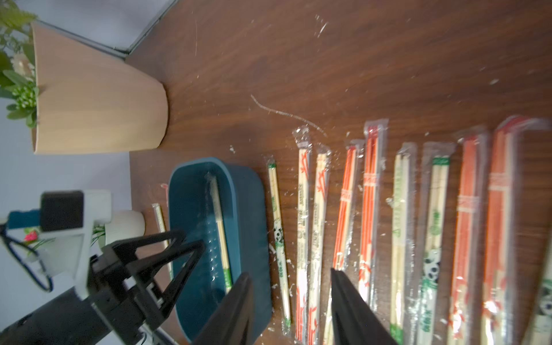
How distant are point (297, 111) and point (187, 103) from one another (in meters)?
0.280

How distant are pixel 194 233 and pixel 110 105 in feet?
0.878

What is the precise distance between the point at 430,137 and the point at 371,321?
0.535 ft

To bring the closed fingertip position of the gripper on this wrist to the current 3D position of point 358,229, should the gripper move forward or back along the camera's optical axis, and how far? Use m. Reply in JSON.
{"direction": "forward", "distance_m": 0.106}

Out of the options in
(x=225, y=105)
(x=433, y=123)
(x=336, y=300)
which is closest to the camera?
(x=336, y=300)

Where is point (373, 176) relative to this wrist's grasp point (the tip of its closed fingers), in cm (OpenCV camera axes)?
(8.7, -4.9, 9.9)

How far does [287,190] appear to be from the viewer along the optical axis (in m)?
0.256

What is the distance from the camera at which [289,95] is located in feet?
0.852

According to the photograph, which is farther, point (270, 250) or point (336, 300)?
point (270, 250)

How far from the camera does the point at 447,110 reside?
6.46 inches

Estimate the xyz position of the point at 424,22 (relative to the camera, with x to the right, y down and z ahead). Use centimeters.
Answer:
(13.0, -13.0, 17.6)

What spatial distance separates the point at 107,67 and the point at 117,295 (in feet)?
1.226

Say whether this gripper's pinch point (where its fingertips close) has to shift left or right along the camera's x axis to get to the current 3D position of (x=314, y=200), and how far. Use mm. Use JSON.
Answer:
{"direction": "right", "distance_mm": 34}

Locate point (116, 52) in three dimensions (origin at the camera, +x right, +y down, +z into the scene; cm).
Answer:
(-49.3, -34.1, 57.6)

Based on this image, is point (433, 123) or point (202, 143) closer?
point (433, 123)

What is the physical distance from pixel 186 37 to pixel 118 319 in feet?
1.544

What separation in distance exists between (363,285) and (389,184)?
0.099m

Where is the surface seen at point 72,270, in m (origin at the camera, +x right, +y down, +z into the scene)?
(-0.201, 0.086, 0.186)

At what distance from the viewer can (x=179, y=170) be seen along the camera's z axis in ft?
0.960

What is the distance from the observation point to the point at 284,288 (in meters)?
0.254

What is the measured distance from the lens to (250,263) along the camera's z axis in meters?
0.238

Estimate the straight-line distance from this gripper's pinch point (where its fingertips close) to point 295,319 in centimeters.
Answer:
19.3

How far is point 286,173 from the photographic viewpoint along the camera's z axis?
25.7cm

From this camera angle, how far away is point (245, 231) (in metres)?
0.234

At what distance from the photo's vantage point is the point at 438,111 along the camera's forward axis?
168mm

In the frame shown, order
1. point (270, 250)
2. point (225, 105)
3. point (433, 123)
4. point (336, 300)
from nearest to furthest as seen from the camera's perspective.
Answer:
1. point (336, 300)
2. point (433, 123)
3. point (270, 250)
4. point (225, 105)

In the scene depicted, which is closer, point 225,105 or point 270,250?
point 270,250
